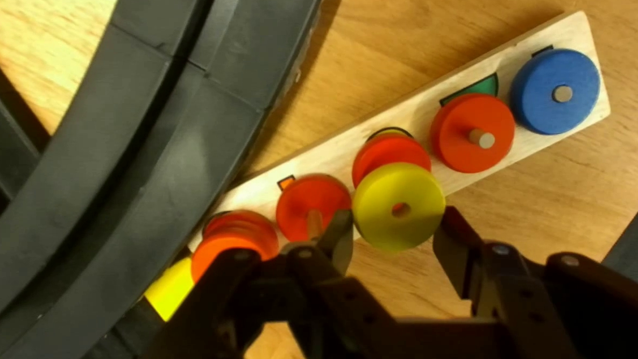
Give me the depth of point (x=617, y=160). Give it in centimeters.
I'd estimate 21.2 cm.
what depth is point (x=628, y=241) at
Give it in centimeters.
I'd estimate 130.7 cm.
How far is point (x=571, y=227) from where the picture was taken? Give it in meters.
Roughly 0.224 m.
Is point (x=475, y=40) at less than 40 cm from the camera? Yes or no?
yes
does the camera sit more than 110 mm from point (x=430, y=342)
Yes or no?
no
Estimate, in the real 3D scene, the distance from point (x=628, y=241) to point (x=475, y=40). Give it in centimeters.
About 149.6 cm.
